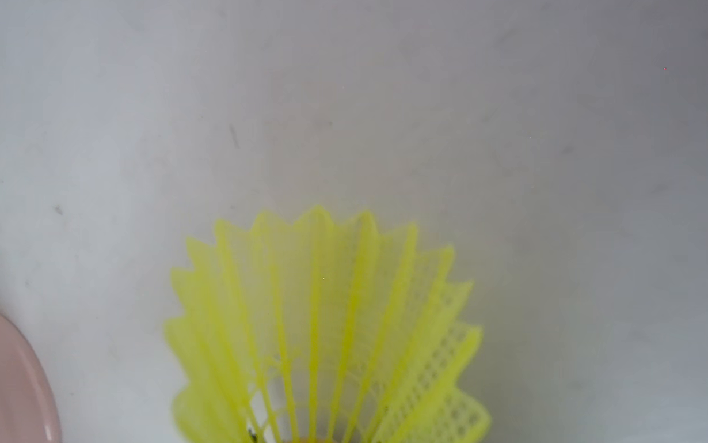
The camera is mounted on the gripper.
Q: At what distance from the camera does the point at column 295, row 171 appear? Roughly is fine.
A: Roughly 10 centimeters from the viewpoint.
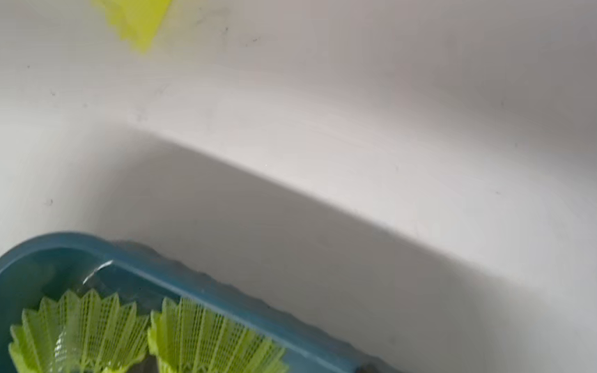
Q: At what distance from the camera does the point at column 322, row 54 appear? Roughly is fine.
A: Roughly 24 centimeters from the viewpoint.
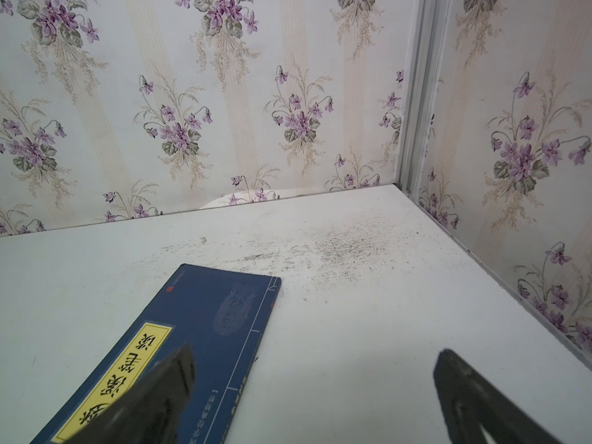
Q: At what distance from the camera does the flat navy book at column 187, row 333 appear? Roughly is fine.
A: Roughly 25 centimeters from the viewpoint.
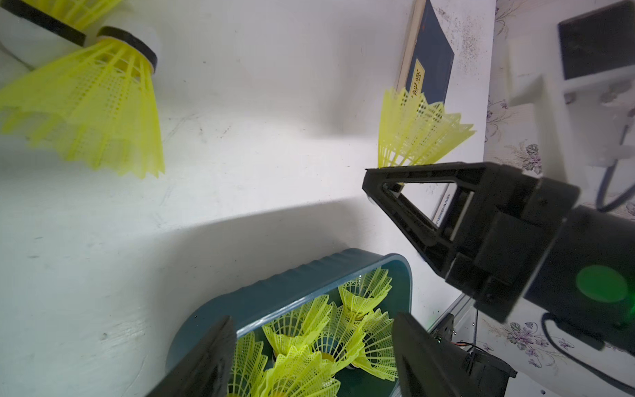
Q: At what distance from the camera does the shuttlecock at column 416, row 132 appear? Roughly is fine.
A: Roughly 17 centimeters from the viewpoint.
